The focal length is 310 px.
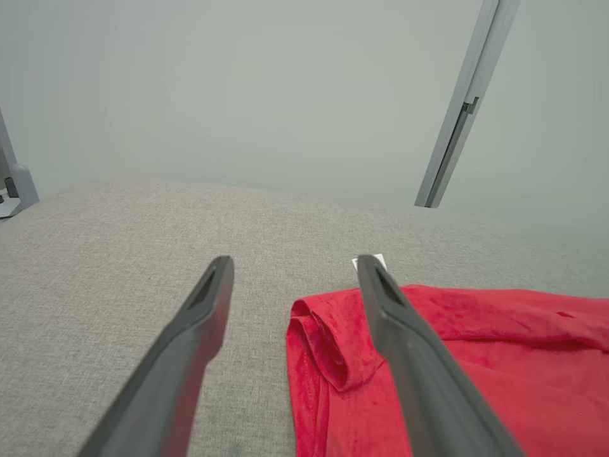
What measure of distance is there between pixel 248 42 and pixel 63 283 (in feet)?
1.412

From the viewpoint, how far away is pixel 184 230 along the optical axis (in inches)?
12.95

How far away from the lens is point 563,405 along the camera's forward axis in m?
0.187

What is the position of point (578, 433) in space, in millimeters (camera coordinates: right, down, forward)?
(155, 116, 172)

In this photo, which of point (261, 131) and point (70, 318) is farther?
point (261, 131)

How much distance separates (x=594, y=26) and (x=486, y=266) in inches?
15.87

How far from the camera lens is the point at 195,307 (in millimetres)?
80

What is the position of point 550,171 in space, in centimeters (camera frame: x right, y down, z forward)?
(43.9, -10.2, 55.0)

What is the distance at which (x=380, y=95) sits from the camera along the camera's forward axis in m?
0.507

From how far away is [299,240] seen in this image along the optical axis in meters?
0.334

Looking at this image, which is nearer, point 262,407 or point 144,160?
point 262,407

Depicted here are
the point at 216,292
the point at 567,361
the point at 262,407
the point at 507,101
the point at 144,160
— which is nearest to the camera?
the point at 216,292

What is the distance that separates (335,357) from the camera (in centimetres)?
19.2

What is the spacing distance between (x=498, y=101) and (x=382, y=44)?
209 millimetres

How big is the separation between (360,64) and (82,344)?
49.4cm

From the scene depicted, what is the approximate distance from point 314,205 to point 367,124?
0.216 m

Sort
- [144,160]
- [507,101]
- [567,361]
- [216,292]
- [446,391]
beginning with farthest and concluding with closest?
1. [144,160]
2. [507,101]
3. [567,361]
4. [216,292]
5. [446,391]

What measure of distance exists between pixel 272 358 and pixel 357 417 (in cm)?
6.3

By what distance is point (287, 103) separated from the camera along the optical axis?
53.4cm

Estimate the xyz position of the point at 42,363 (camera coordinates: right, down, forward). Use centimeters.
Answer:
(-15.9, 8.2, 18.5)

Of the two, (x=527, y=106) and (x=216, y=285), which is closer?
(x=216, y=285)

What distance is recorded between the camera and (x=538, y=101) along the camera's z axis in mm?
483

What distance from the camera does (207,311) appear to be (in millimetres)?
78
